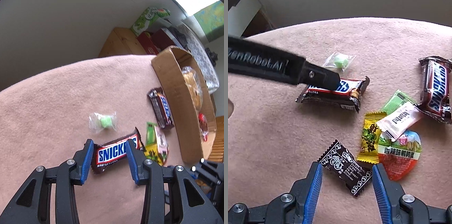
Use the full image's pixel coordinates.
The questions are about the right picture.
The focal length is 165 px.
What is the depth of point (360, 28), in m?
0.20
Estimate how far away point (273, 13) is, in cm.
60.7
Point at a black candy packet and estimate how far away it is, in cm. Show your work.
Location: (345, 168)
Edge pixels: (326, 150), (365, 186)
Apparent span = sqrt((365 - 326)^2 + (186 - 150)^2) = 53 px
Real span: about 5.1 cm
Depth = focal length * real span / apparent span = 165 * 5.1 / 53 = 15.9 cm
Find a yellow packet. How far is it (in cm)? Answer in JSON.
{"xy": [370, 138], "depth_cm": 14.3}
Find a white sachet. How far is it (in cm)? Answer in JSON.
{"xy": [400, 119], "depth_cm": 13.9}
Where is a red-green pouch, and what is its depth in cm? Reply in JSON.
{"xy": [400, 157], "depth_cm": 13.1}
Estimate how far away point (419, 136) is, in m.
0.14
